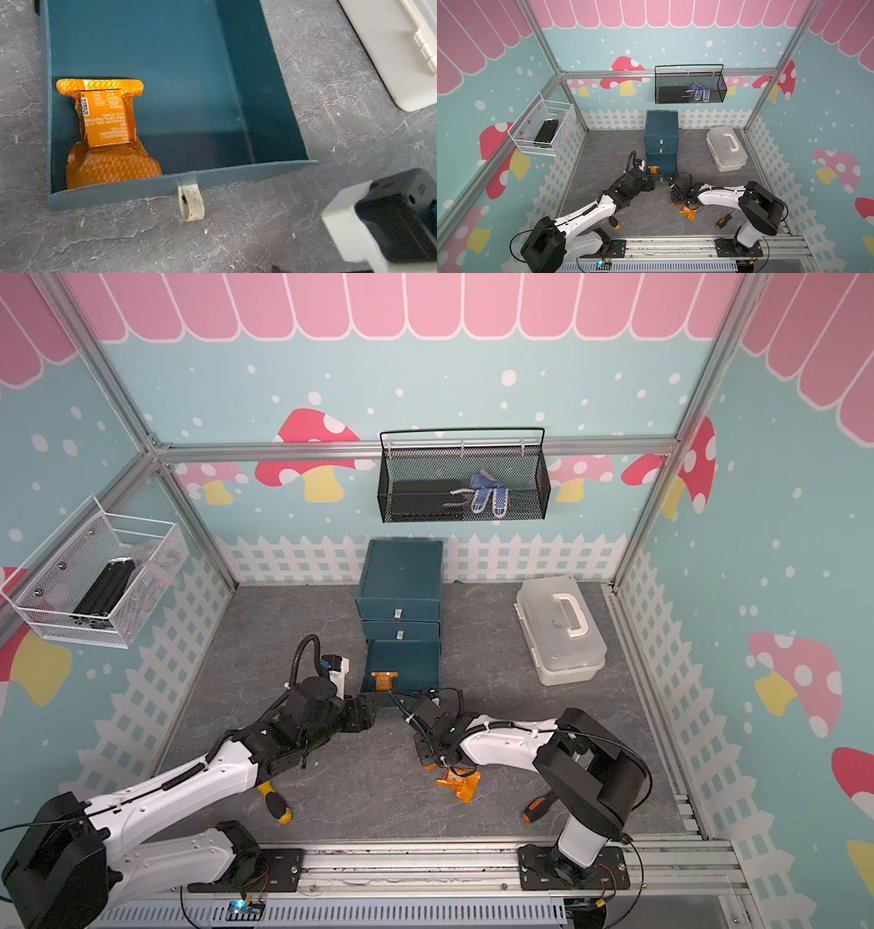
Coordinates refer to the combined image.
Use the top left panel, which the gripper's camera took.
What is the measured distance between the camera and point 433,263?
0.153 metres

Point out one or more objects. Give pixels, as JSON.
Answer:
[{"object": "open drawer", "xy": [122, 193]}]

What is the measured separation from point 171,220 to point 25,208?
10.5cm

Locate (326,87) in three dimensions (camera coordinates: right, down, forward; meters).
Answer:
(0.124, -0.056, 0.389)

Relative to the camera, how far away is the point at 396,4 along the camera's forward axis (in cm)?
41.7

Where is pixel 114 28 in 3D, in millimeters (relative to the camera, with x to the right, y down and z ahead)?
(-95, -92, 256)

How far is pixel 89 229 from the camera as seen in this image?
19.7 cm

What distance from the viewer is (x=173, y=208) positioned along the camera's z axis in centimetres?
23.6

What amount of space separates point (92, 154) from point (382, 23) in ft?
1.342

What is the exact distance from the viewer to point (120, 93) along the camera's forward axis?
0.723ft

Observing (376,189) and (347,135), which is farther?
(347,135)

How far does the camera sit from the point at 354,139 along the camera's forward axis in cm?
38.1

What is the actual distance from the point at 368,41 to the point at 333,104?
0.439 ft

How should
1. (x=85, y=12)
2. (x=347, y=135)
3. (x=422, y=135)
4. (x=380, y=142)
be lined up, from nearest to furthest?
(x=85, y=12) → (x=347, y=135) → (x=380, y=142) → (x=422, y=135)

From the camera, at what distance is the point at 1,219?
169mm

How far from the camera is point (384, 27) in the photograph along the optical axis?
435 millimetres

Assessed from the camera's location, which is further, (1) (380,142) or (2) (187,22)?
(1) (380,142)

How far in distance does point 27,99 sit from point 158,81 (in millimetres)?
111
